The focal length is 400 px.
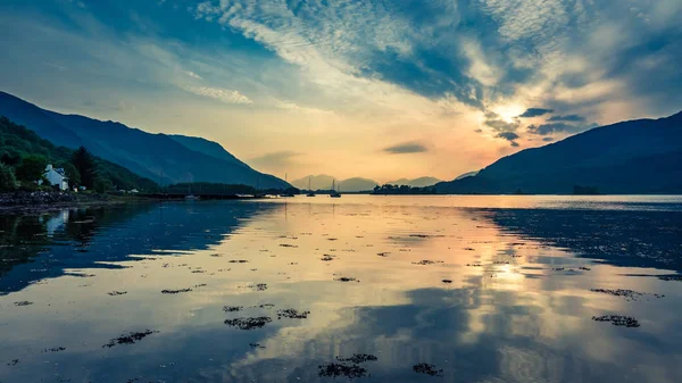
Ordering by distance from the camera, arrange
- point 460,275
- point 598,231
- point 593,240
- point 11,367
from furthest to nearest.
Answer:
point 598,231 → point 593,240 → point 460,275 → point 11,367

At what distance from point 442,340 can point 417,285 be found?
10150mm

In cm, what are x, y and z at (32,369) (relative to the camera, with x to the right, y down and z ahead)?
(-1020, 590, 1325)

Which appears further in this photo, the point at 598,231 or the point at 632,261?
the point at 598,231

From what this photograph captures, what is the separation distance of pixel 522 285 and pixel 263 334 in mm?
18640

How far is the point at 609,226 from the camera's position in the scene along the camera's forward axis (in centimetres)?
7388

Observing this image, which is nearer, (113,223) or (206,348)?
(206,348)

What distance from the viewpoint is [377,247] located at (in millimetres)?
46719

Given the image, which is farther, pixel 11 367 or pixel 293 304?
pixel 293 304

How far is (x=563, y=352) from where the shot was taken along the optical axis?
15.5 metres

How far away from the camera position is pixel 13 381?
490 inches

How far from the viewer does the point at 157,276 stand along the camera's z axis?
28625mm

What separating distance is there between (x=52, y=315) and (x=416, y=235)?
4688 cm

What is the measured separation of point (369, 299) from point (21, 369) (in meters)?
15.9

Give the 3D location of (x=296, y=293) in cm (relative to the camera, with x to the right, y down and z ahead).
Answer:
(-273, 623, 2439)

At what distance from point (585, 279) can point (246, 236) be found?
40.6m

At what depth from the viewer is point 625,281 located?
29.0 metres

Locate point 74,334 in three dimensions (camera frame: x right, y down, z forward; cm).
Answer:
(-1113, 598, 1673)

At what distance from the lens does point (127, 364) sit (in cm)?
1380

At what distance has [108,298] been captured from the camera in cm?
2264

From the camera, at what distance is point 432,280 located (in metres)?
28.7

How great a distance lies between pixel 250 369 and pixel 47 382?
6.12 metres

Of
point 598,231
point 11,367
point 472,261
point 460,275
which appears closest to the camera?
point 11,367
